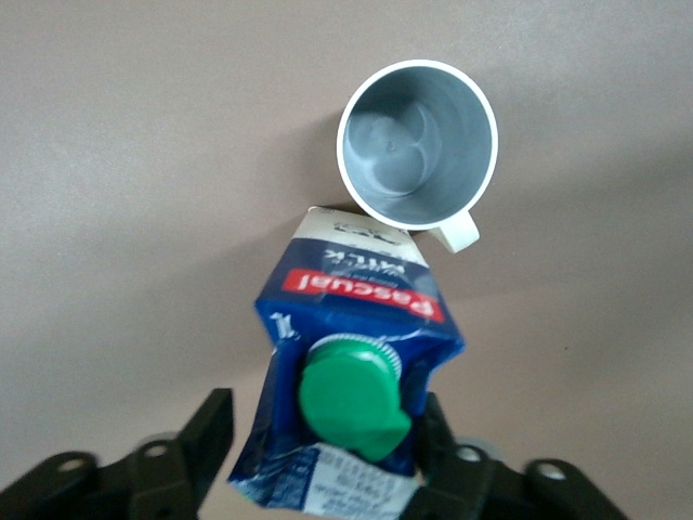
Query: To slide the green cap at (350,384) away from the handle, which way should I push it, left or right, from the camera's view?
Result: Left.
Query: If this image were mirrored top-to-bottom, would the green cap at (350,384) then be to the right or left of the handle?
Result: Left.
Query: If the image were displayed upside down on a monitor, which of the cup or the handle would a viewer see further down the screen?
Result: The cup.
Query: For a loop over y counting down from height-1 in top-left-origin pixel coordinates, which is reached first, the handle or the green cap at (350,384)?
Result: The green cap.
